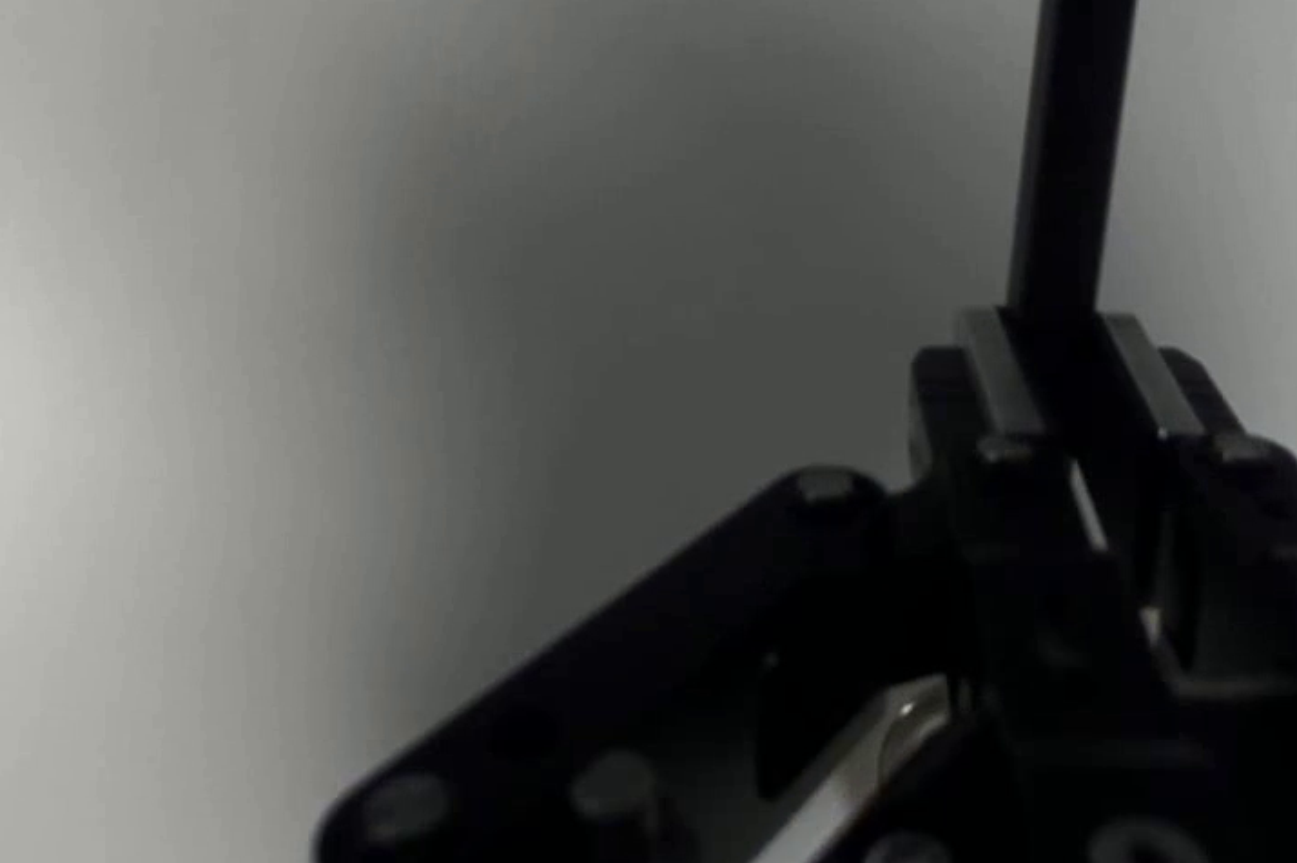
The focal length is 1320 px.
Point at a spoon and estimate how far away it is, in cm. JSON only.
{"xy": [1078, 98], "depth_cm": 15.7}
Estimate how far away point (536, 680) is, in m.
0.096
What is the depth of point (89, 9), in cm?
34.9
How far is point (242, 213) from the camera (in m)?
0.337
